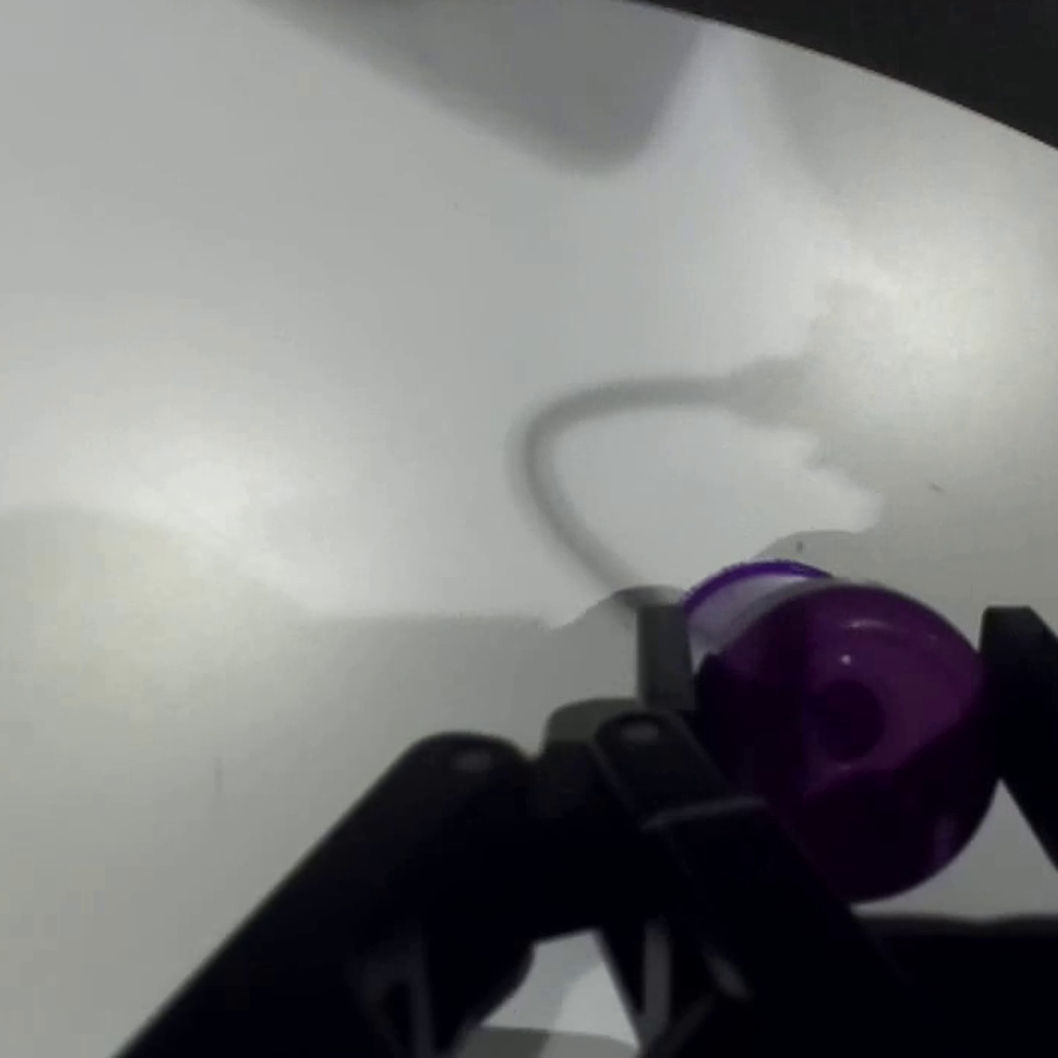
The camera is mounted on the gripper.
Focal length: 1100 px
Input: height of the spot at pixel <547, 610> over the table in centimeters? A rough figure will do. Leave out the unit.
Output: 0
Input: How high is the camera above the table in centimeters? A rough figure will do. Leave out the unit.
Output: 26
